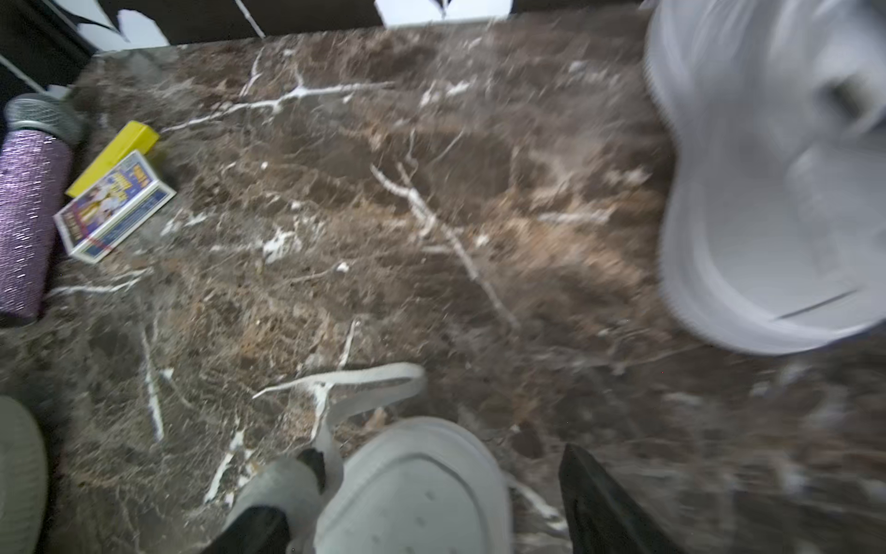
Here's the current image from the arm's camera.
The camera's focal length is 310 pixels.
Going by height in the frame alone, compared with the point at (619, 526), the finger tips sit higher.
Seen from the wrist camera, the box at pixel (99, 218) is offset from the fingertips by 29.4 centimetres to the left.
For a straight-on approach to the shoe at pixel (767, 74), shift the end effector 11.7 centimetres to the right and 10.1 centimetres up.
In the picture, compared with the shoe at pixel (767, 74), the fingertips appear lower.
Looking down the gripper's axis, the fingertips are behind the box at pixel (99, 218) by 19.8 centimetres.
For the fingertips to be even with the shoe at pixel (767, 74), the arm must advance 7.0 centimetres.
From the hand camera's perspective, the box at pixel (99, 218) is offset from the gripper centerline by 1.7 centimetres up.
